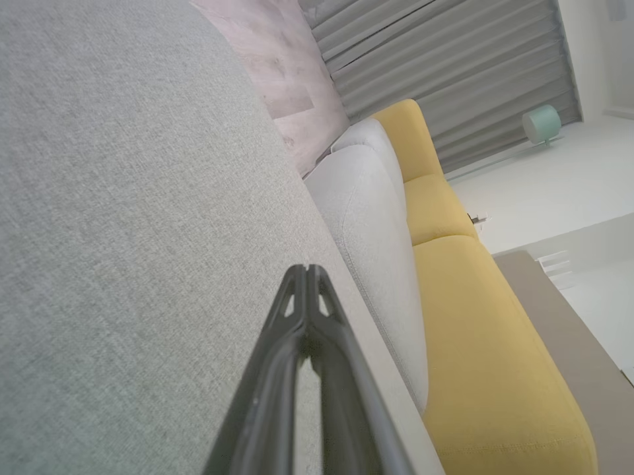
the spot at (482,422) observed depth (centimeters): 75.4
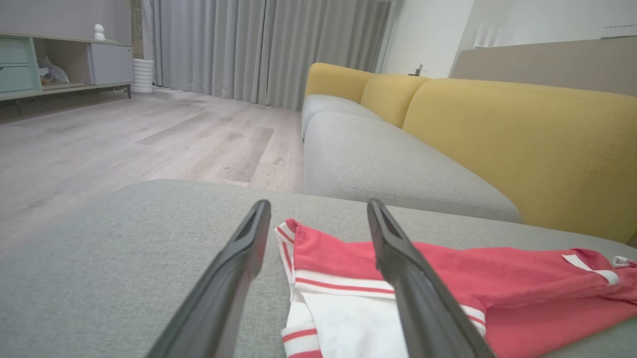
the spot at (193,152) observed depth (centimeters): 143.8
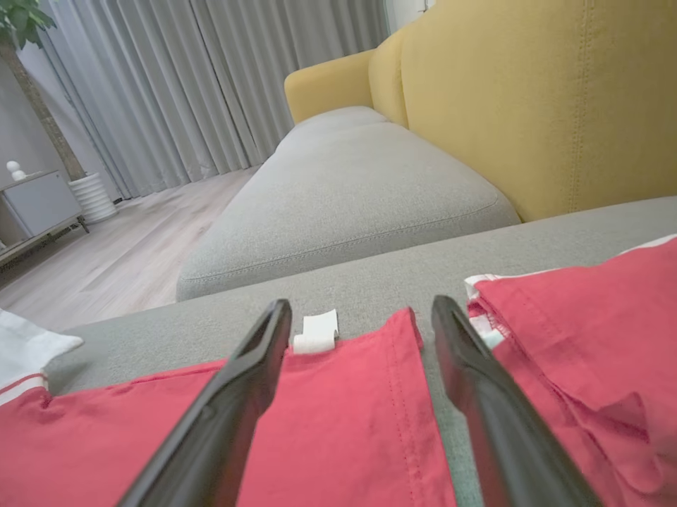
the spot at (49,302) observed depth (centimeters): 160.2
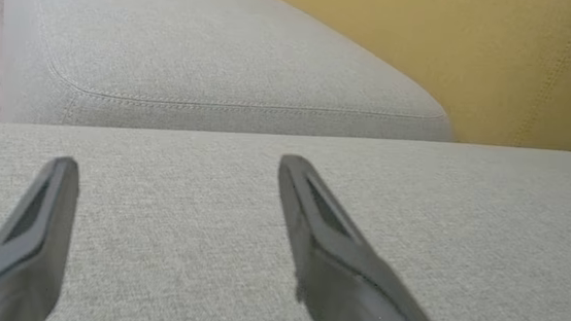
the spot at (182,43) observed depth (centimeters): 57.9
